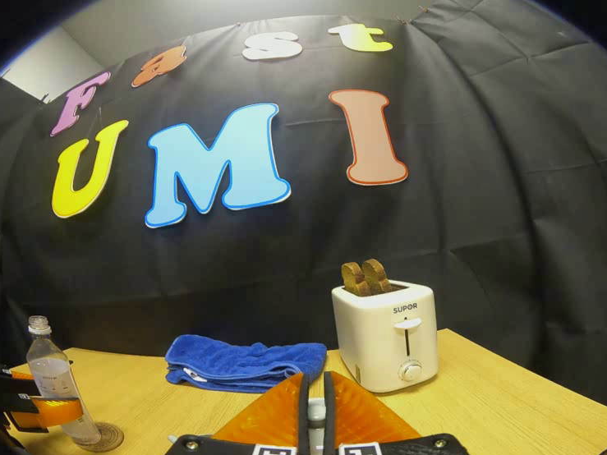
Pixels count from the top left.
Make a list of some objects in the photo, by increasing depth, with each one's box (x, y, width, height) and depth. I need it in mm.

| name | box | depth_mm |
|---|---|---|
| white toaster | [332, 279, 106, 114] | 324 |
| brown bread slice | [361, 259, 31, 36] | 421 |
| brown bread slice | [342, 262, 29, 34] | 423 |
| blue towel | [165, 334, 161, 59] | 473 |
| blue letter M | [145, 103, 146, 125] | 544 |
| brown letter I | [329, 90, 79, 95] | 574 |

